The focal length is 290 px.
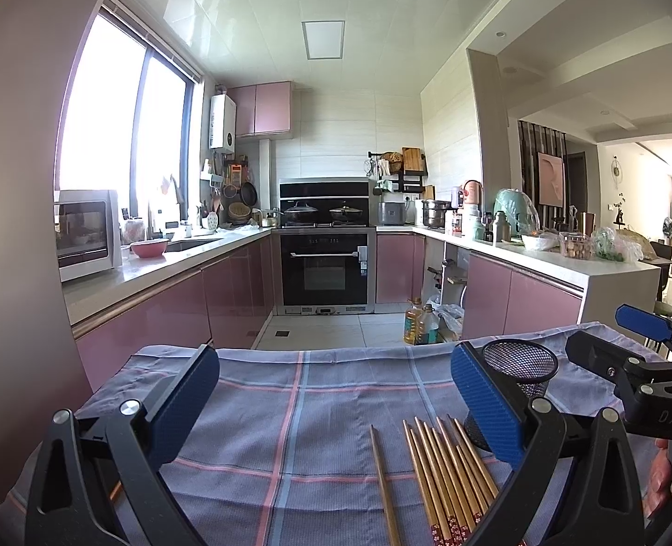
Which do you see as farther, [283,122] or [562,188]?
[562,188]

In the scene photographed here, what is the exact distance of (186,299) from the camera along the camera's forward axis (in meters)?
0.906

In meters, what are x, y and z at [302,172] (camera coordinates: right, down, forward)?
(-0.334, -1.011, 2.769)

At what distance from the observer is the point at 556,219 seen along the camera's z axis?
2881 mm

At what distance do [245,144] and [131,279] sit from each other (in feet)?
8.166

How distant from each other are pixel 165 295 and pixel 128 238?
67.2 cm

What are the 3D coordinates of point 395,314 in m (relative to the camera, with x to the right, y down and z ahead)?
(0.523, 0.372, 2.492)

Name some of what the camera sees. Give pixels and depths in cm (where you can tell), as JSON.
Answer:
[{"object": "cloth-covered table", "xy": [284, 429], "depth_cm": 27.2}, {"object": "mesh cup", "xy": [520, 369]}, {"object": "chopsticks", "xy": [447, 480], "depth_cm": 19.1}]

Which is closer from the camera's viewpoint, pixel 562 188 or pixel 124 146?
pixel 124 146

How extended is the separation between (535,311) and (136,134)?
86.96 inches

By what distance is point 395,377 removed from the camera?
1.215 ft

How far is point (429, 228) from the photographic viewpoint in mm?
2138

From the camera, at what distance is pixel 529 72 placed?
1667 mm

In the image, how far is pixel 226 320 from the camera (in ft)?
4.367

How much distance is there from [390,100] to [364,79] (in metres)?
0.413

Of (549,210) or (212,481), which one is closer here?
(212,481)

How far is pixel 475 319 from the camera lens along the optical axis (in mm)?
1321

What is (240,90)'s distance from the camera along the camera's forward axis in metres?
2.309
